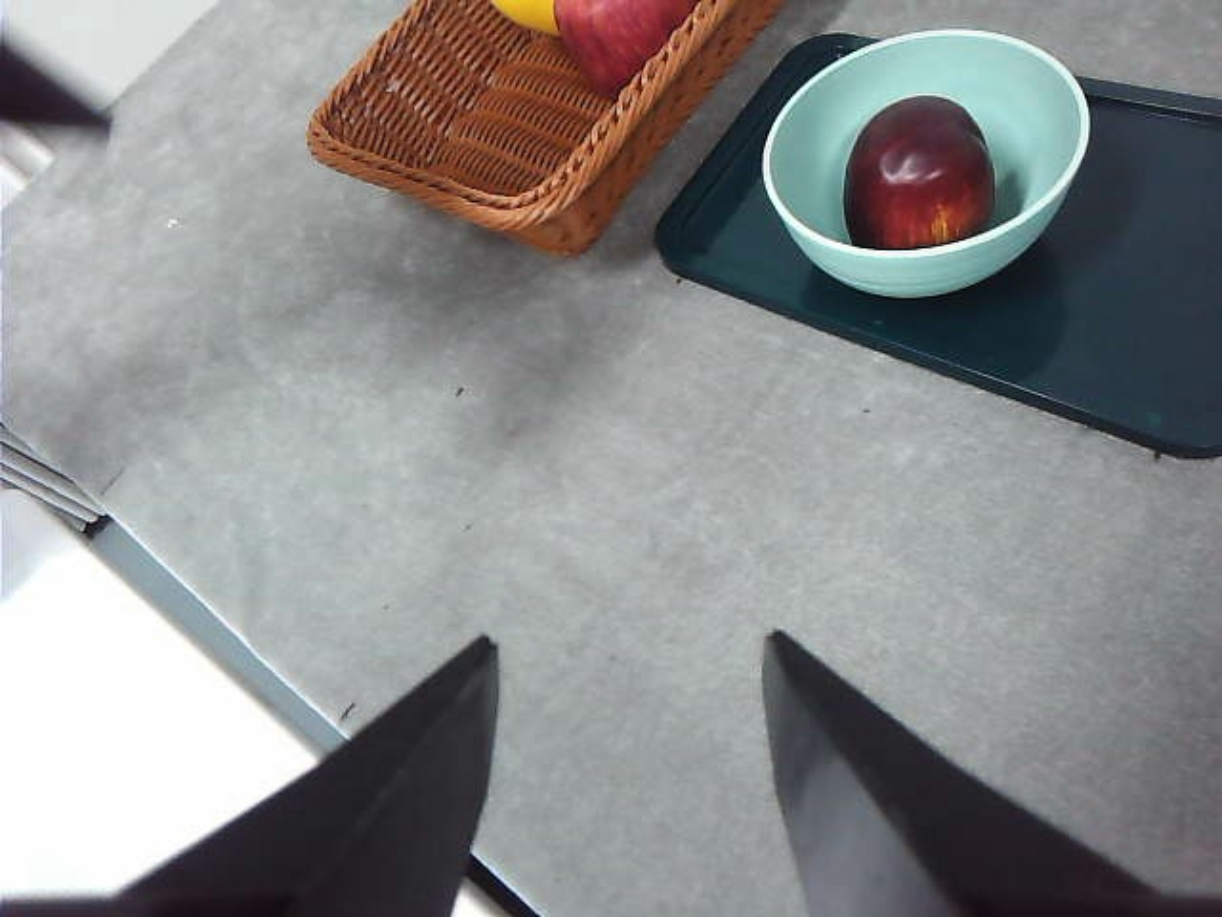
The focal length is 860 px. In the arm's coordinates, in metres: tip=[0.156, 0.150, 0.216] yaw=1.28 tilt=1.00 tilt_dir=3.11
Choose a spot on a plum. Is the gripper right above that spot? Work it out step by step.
Plum: pixel (917, 172)
Spot straight below the gripper: (845, 864)
Offset right in the picture ≈ 0.067 m
Offset up in the picture ≈ 0.228 m
Picture right, in the arm's axes = (cos(yaw), sin(yaw)) = (cos(1.28), sin(1.28)) = (0.287, 0.958)
Picture up, in the arm's axes = (-sin(yaw), cos(yaw)) = (-0.958, 0.287)
Move = offset right × picture right + offset up × picture up = 0.067 × (0.287, 0.958) + 0.228 × (-0.958, 0.287) = (-0.199, 0.130) m
New position = tip + move = (0.156, 0.150) + (-0.199, 0.130) = (-0.043, 0.280) m
Length of the move = √((-0.199)² + 0.130²) = 0.238 m
Lined up (within 0.02 m)? 0.238 ≥ 0.02, so no
